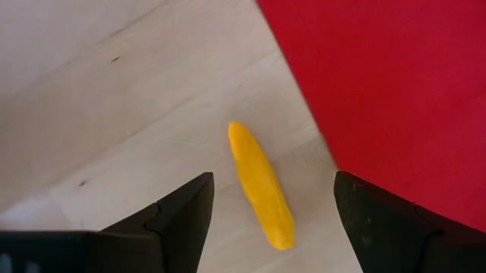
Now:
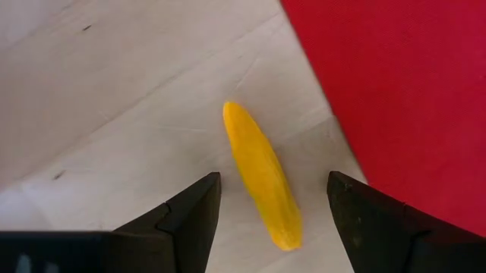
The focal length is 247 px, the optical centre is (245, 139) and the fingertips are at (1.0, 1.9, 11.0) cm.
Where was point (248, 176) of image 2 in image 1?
[248, 185]
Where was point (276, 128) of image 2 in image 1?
[272, 144]
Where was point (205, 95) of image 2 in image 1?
[212, 116]
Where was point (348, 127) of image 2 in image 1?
[332, 145]
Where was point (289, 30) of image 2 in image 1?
[284, 64]
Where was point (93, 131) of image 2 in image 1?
[116, 144]
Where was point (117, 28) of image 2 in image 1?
[141, 60]
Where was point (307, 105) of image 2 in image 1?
[298, 126]
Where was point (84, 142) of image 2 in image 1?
[107, 154]
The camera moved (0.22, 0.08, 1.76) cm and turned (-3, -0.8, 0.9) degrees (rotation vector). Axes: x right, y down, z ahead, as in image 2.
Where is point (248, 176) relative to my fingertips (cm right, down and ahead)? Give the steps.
Same point in image 1: (248, 185)
Lens distortion: small
Without the rotation = (248, 185) rotated by (3, 0.8, -0.9) degrees = (252, 172)
Shift in x = 252 - 248 = 4 px, too small to triangulate
Depth by eye: about 9.9 cm
Right of the camera = (x - centre x) * depth / focal length = (248 - 245) * 9.9 / 247 = 0.1 cm
Down from the camera = (y - centre y) * depth / focal length = (176 - 139) * 9.9 / 247 = 1.5 cm
Offset = (right, down, depth) - fingertips = (0.1, 1.5, 9.9) - (1.0, 1.9, 11.0) = (-0.9, -0.4, -1.1) cm
Between the fingers? yes
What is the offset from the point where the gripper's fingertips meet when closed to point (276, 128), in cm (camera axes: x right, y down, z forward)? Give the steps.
Same point in image 1: (272, 144)
Lens distortion: small
Without the rotation = (272, 144) rotated by (3, 0.8, -0.9) degrees = (275, 131)
Shift in y = 131 - 128 = 3 px, too small to triangulate
Depth by eye: about 10.0 cm
Right of the camera = (x - centre x) * depth / focal length = (276 - 245) * 10.0 / 247 = 1.3 cm
Down from the camera = (y - centre y) * depth / focal length = (128 - 139) * 10.0 / 247 = -0.4 cm
Offset = (right, down, depth) - fingertips = (1.3, -0.4, 10.0) - (1.0, 1.9, 11.0) = (0.3, -2.3, -1.0) cm
Between the fingers? no
